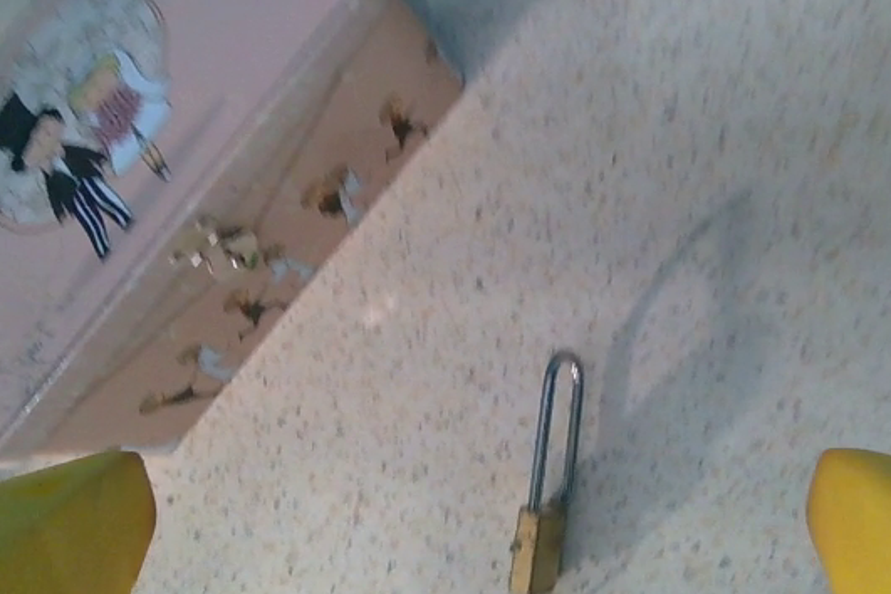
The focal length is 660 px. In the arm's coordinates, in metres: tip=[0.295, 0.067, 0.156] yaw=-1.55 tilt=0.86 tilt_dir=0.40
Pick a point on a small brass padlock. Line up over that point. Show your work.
Small brass padlock: pixel (542, 519)
Spot straight below the gripper: (653, 468)
Gap right in the image: about -0.034 m
Gap up in the image: about -0.015 m
Image right, in the arm's axes = (cos(yaw), sin(yaw)) = (cos(-1.55), sin(-1.55)) = (0.021, -1.000)
Image up, in the arm's axes = (-sin(yaw), cos(yaw)) = (1.000, 0.021)
Move = gap right * image right + gap up * image up = -0.034 * (0.021, -1.000) + (-0.015) * (1.000, 0.021) = (-0.016, 0.034) m
Target = tip + move = (0.295, 0.067) + (-0.016, 0.034) = (0.279, 0.101) m
Length of the move = sqrt((-0.016)^2 + 0.034^2) = 0.038 m
Lined up already (within 0.02 m)? 0.038 >= 0.02, so no
